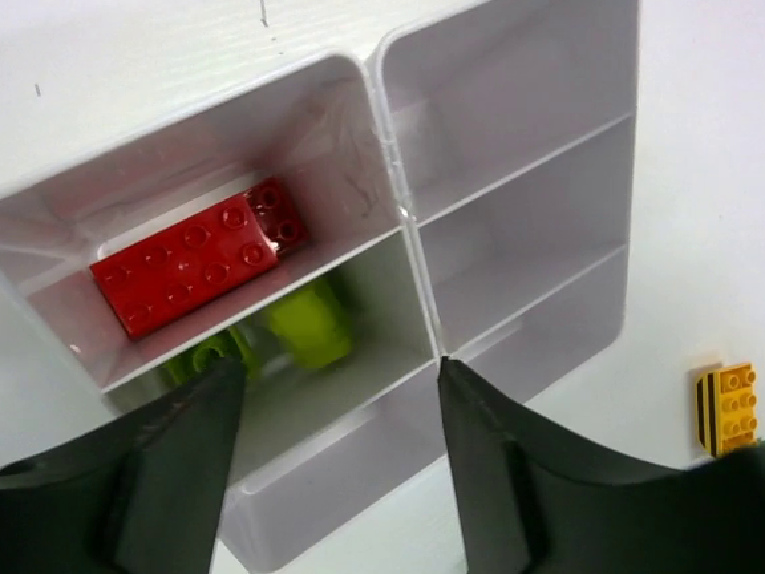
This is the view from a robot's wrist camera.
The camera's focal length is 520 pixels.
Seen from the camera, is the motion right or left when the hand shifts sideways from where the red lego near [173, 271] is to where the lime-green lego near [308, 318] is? right
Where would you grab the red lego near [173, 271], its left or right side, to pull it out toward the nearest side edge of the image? left
